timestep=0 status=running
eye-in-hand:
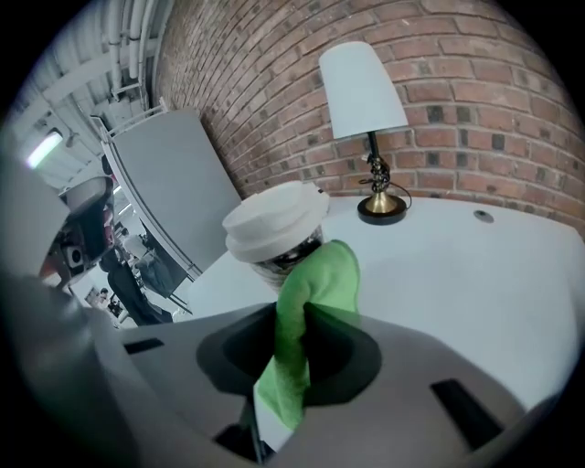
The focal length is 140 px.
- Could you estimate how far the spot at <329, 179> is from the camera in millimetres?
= 499
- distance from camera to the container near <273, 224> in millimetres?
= 83
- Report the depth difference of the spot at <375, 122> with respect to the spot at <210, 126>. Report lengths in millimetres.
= -498
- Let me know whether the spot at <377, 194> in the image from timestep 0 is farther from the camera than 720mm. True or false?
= False
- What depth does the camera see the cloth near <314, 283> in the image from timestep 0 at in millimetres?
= 105
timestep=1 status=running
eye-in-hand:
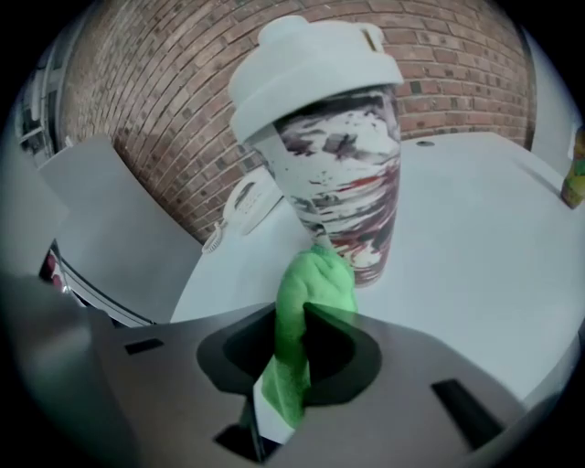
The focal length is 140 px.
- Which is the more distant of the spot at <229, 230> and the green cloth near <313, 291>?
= spot at <229, 230>
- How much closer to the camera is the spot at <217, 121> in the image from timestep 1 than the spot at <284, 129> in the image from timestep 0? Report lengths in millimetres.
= 106
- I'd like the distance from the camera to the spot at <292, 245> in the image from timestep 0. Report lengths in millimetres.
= 89
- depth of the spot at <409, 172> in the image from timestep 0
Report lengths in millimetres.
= 312
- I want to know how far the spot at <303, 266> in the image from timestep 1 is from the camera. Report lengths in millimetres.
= 106
